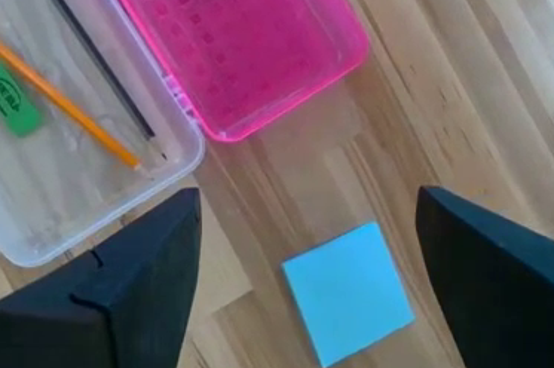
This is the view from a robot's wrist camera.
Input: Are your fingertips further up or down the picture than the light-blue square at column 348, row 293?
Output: The fingertips are further up in the picture.
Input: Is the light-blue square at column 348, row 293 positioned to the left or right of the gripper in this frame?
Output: Easy: right.
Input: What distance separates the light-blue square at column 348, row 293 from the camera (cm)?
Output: It's roughly 34.4 cm from the lens.
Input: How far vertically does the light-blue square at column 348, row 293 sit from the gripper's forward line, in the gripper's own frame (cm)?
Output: It's 17.8 cm down.
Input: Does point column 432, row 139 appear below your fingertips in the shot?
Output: No.
